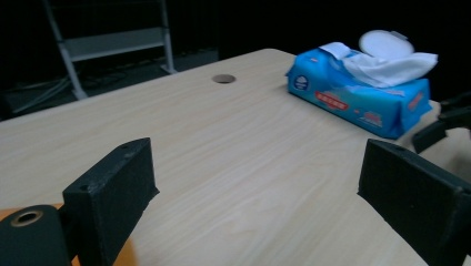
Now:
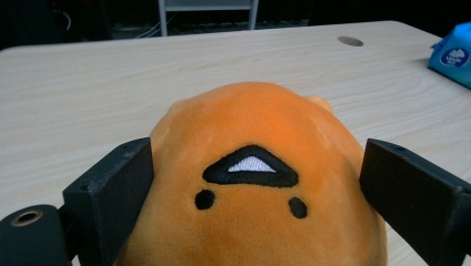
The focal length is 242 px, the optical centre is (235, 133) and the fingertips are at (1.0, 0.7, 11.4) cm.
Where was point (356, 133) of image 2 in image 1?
[218, 178]
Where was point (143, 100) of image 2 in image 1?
out of view
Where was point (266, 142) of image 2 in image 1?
out of view
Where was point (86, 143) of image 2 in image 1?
out of view
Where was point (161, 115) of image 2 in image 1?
out of view
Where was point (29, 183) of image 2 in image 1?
out of view
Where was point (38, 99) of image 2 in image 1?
out of view
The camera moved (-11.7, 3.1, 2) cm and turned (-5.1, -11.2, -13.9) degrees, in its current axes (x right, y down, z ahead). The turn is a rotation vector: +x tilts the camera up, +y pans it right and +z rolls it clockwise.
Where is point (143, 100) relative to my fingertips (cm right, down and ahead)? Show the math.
Match in image 1: out of view, so can't triangulate
Estimated depth ≈ 26.6 cm
Right of the camera = (x − centre x) × depth ÷ focal length = (143 − 235) × 26.6 ÷ 242 = -10.1 cm
Down from the camera = (y − centre y) × depth ÷ focal length = (100 − 133) × 26.6 ÷ 242 = -3.6 cm
Offset = (right, down, depth) − fingertips = (-10.1, -3.6, 26.6) − (1.0, 0.7, 11.4) = (-11.1, -4.3, 15.2) cm
Is that point where the fingertips would close? no
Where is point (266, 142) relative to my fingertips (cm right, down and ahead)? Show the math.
Match in image 1: out of view, so can't triangulate
Estimated depth ≈ 8.7 cm
Right of the camera = (x − centre x) × depth ÷ focal length = (266 − 235) × 8.7 ÷ 242 = 1.1 cm
Down from the camera = (y − centre y) × depth ÷ focal length = (142 − 133) × 8.7 ÷ 242 = 0.3 cm
Offset = (right, down, depth) − fingertips = (1.1, 0.3, 8.7) − (1.0, 0.7, 11.4) = (0.1, -0.4, -2.7) cm
Is that point where the fingertips would close? maybe
